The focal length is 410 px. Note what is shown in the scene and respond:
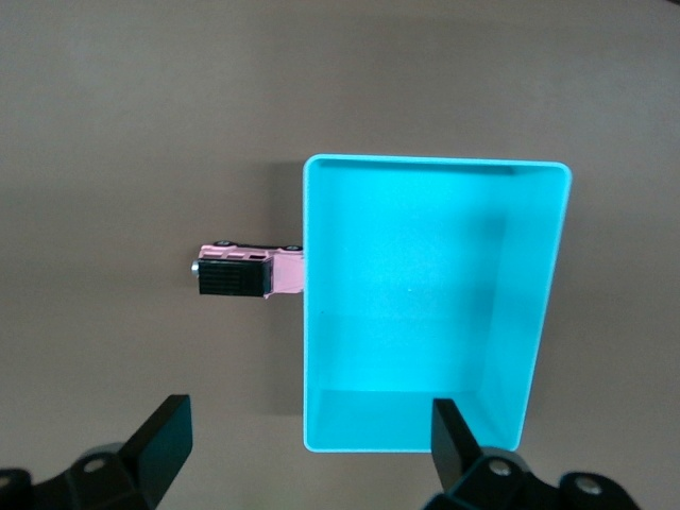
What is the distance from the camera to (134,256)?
19.22 inches

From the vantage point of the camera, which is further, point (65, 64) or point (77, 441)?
point (77, 441)

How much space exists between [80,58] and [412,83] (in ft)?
1.153

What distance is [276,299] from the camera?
1.665ft

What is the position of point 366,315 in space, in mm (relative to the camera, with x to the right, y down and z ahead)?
(29, 72, 511)

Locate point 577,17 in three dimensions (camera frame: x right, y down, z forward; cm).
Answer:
(24.5, -25.0, 42.5)

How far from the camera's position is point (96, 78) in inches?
17.01

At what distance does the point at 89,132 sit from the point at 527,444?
682 millimetres

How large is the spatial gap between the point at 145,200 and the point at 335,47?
27.1cm

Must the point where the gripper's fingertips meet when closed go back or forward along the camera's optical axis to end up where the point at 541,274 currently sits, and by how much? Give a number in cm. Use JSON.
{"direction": "forward", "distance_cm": 24.6}

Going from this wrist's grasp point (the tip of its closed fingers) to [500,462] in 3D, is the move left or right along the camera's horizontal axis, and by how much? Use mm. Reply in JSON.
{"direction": "right", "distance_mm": 52}

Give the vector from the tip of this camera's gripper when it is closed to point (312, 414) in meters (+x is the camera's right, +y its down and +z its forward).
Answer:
(-0.023, 0.121, 0.305)

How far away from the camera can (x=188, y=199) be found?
0.471 m

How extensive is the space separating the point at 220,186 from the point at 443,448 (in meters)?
0.404

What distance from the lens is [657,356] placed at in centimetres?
53.7

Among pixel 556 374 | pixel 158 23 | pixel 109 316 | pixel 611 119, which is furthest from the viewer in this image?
pixel 556 374

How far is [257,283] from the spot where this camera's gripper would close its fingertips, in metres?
0.293

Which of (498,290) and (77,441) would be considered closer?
(498,290)

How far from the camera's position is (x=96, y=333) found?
51.5cm

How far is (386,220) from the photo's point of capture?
0.479 metres

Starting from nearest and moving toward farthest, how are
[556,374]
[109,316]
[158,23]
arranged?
[158,23]
[109,316]
[556,374]

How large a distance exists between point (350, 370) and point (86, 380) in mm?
345

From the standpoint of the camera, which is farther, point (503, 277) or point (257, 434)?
point (257, 434)

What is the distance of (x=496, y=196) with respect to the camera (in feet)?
1.550

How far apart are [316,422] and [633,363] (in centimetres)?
42.5

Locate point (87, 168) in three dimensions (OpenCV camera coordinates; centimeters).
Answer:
(-28.7, -9.9, 45.8)

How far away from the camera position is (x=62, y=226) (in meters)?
0.476
